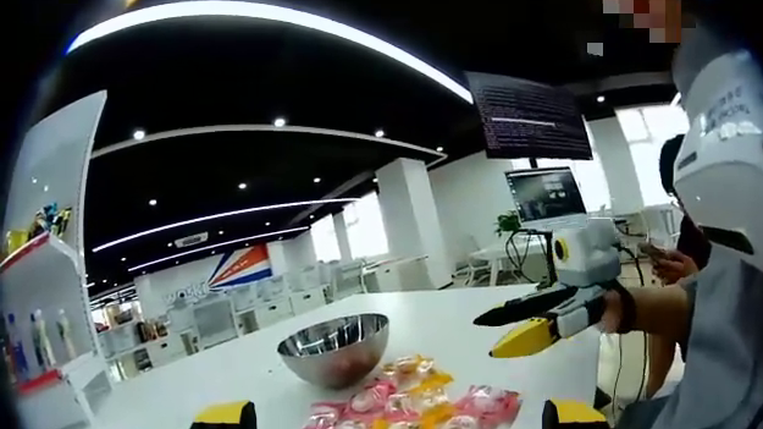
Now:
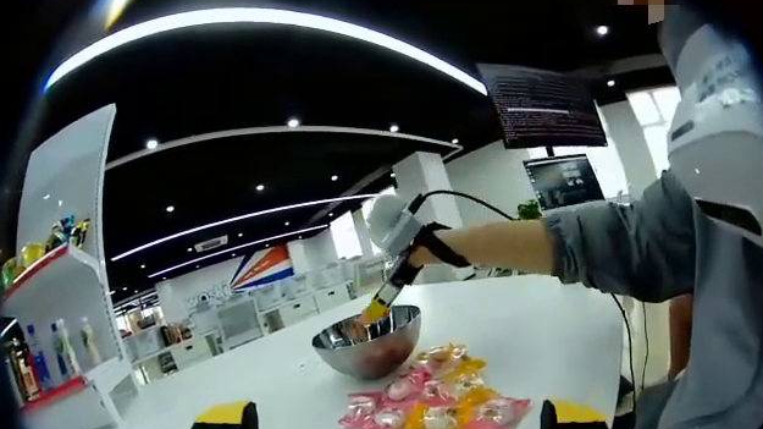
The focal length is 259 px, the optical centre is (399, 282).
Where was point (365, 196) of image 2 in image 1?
[347, 199]
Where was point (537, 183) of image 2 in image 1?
[518, 195]
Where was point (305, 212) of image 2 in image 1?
[287, 212]
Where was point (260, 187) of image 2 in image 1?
[243, 185]
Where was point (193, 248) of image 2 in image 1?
[173, 244]
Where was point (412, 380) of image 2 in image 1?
[376, 393]
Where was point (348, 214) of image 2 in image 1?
[329, 217]
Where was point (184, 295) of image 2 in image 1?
[163, 291]
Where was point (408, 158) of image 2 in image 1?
[391, 164]
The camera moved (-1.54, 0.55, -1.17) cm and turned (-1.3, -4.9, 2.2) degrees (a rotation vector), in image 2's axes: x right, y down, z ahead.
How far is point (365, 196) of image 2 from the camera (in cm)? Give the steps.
Same point in image 1: (347, 199)
Lens distortion: small
With the camera's turn undone = (347, 199) rotated by (1.3, 4.9, -2.2) degrees = (366, 195)
Disparity in x = 366 - 365 = 1 px, too small to triangulate
Depth by eye ≈ 580.3 cm
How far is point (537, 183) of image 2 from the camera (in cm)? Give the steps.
Same point in image 1: (518, 195)
Lens distortion: too large to triangulate
Depth by eye ≈ 85.5 cm
